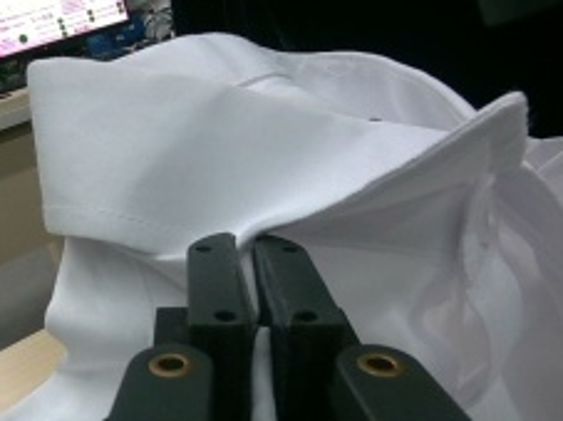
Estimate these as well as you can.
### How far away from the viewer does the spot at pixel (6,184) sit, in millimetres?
approximately 1395mm

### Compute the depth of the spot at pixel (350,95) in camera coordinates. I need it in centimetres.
approximately 18.3cm

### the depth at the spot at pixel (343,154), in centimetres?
approximately 10.7cm

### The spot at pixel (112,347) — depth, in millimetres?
approximately 138mm

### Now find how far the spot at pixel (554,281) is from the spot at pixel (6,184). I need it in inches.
approximately 59.5in

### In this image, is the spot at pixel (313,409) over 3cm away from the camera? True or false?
true

